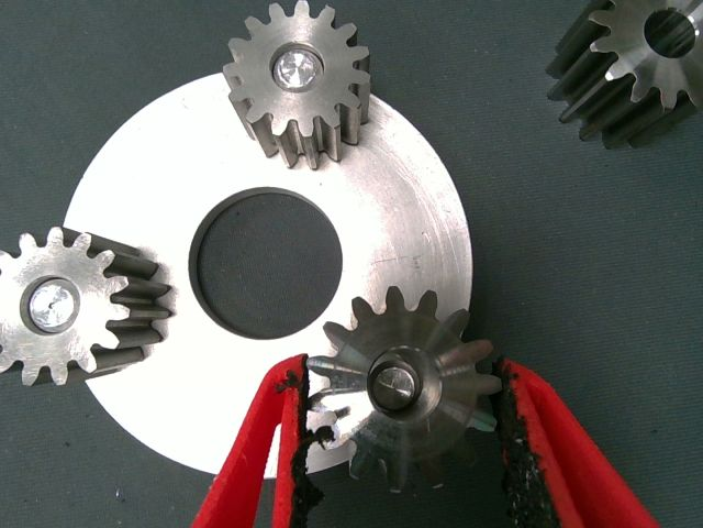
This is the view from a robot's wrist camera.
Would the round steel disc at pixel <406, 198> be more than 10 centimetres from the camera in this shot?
Yep.
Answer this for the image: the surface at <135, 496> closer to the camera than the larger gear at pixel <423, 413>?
Nope.
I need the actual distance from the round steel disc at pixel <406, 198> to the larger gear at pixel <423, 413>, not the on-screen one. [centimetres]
Roughly 8.2 centimetres.
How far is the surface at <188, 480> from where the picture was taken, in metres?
Roughly 0.141 metres.
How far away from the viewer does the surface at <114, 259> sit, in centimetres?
Roughly 11.6 centimetres.
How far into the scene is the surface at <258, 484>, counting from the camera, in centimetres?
Roughly 7.5 centimetres.
